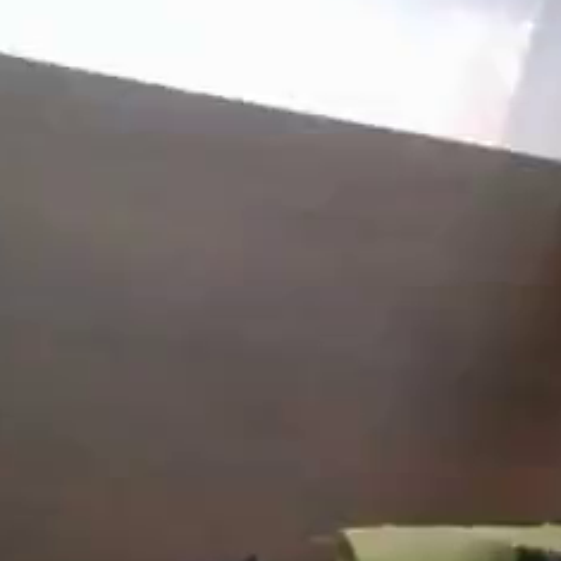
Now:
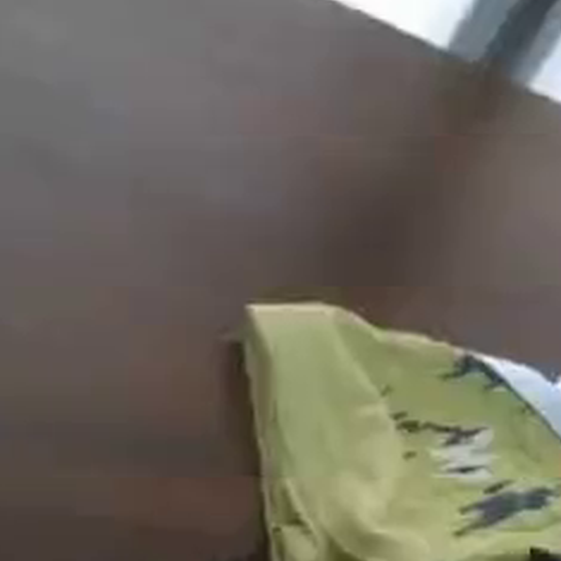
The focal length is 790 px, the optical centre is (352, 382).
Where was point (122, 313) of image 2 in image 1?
[139, 489]
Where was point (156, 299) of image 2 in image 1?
[179, 471]
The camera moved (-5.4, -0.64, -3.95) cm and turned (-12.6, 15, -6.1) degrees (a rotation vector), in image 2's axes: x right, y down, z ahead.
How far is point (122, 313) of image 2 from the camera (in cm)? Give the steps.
Same point in image 1: (139, 489)
Lens distortion: small
With the camera's turn undone = (139, 489) rotated by (12.6, -15, 6.1) degrees = (-107, 278)
Parallax in x = -107 - 122 = -229 px
Pixels from centre = -107 - 352 = -459 px
Depth = (focal length * move right - pixels from centre * move ahead) / parallax = (790 * (-5.4) - (-459) * (-3.95)) / (-229) = (-4266 - 1813.05) / (-229) = -6079.05 / (-229) = 26.5 cm
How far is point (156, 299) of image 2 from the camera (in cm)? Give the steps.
Same point in image 1: (179, 471)
Lens distortion: small
With the camera's turn undone = (179, 471) rotated by (12.6, -15, 6.1) degrees = (-58, 263)
Parallax in x = -58 - 156 = -214 px
Pixels from centre = -58 - 352 = -410 px
Depth = (focal length * move right - pixels from centre * move ahead) / parallax = (790 * (-5.4) - (-410) * (-3.95)) / (-214) = (-4266 - 1619.5) / (-214) = -5885.5 / (-214) = 27.5 cm
